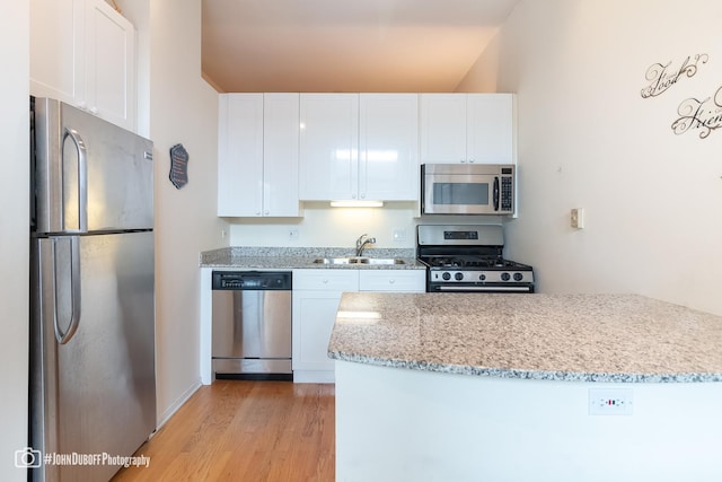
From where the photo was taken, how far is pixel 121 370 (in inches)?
63.8

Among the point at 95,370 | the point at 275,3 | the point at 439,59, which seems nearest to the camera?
the point at 95,370

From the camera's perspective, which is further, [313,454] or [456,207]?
[456,207]

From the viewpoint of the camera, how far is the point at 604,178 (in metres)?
1.76

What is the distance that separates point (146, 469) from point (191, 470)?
230 millimetres

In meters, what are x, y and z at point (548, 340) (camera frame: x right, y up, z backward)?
(0.52, -0.28, -0.96)

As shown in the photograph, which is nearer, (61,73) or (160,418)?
(61,73)

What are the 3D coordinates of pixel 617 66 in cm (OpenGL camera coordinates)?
(123, 84, -166)

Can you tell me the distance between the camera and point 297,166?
301cm

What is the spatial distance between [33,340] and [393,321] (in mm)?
1265

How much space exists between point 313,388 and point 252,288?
907 mm

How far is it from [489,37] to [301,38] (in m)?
1.69

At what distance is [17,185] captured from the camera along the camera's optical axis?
113 cm

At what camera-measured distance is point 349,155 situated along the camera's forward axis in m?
2.99

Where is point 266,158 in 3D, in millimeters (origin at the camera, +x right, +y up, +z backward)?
(-823, 720, -3018)

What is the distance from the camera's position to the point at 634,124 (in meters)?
1.56

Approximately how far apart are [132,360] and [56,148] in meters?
1.03

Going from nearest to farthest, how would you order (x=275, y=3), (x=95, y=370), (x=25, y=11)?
(x=25, y=11)
(x=95, y=370)
(x=275, y=3)

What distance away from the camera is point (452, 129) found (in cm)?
296

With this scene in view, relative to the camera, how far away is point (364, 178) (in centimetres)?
301

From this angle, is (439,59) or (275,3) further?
(439,59)

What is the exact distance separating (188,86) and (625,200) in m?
2.75

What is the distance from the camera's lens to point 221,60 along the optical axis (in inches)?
137
